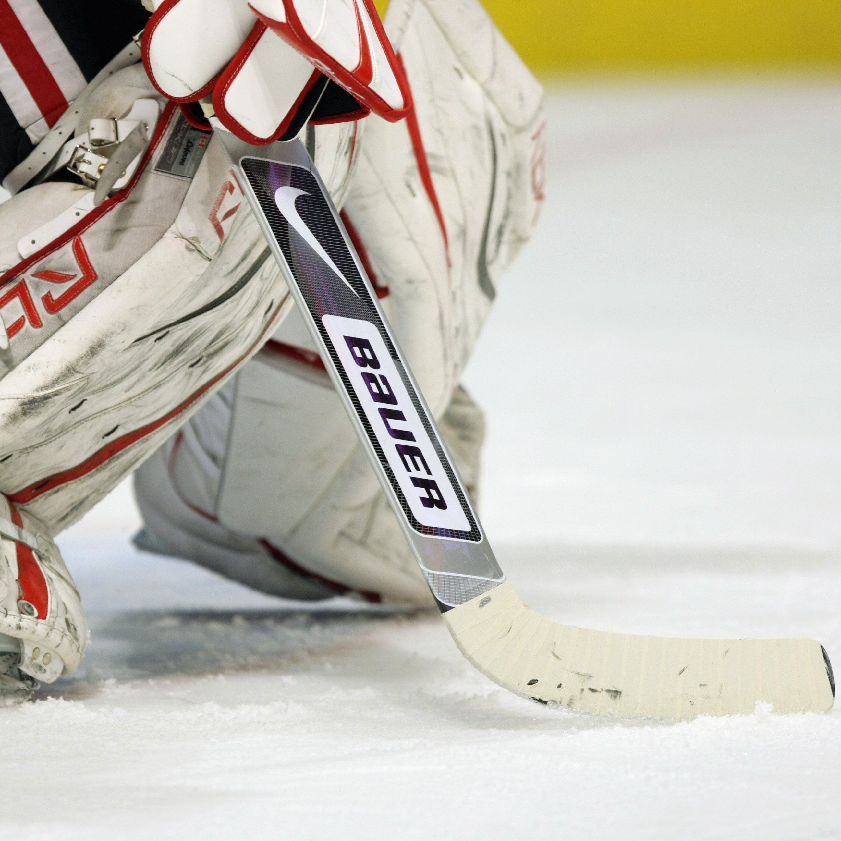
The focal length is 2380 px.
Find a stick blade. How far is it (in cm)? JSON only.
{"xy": [637, 666], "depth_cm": 221.8}
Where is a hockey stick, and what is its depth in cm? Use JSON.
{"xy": [453, 515], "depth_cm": 225.2}
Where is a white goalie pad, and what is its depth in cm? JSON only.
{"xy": [61, 367], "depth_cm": 229.1}
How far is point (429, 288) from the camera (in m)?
2.715
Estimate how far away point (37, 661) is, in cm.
227.2
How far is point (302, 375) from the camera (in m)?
2.780
